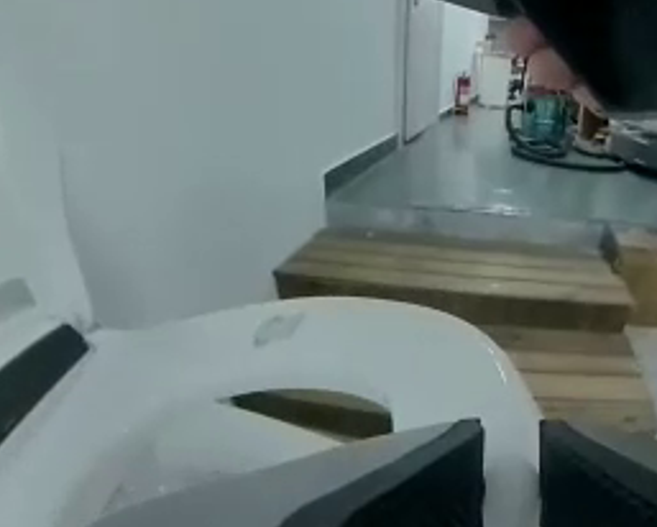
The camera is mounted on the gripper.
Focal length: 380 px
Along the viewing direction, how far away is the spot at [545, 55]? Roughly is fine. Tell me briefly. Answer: Estimated at 117 millimeters.
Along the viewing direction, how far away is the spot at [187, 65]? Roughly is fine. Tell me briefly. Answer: Estimated at 784 millimeters.
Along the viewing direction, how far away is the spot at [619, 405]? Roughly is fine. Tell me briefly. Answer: Estimated at 638 millimeters.
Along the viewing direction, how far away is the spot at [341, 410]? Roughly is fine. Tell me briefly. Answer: Estimated at 852 millimeters.
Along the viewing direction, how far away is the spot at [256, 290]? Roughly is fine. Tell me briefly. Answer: Estimated at 1131 millimeters.
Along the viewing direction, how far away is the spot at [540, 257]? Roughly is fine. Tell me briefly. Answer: Estimated at 1060 millimeters.
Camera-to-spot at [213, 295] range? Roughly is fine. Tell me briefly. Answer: 967 millimeters.
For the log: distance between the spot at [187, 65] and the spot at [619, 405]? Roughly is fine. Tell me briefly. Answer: Roughly 1156 millimeters.
